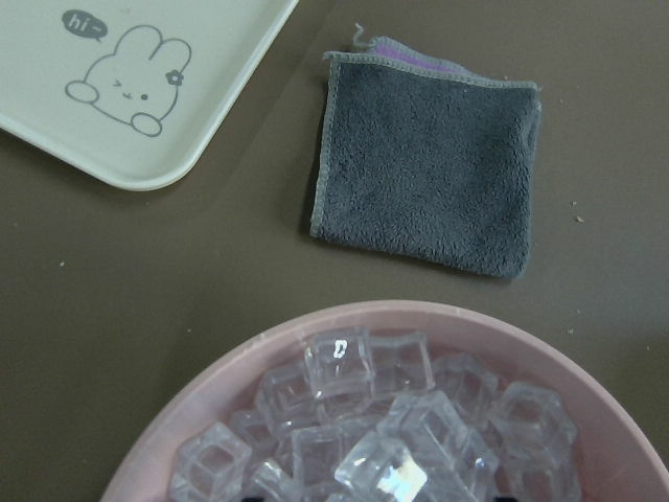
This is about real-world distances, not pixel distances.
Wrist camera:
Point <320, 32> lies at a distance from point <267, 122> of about 0.071 m.
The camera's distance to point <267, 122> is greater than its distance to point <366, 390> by 0.096 m.
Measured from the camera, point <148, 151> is 0.269 m away.
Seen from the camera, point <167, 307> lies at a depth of 0.252 m.
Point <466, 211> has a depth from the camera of 0.272 m.
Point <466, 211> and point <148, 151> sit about 0.181 m from each other.
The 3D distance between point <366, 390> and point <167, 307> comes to 0.121 m.
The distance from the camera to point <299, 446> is 0.188 m.
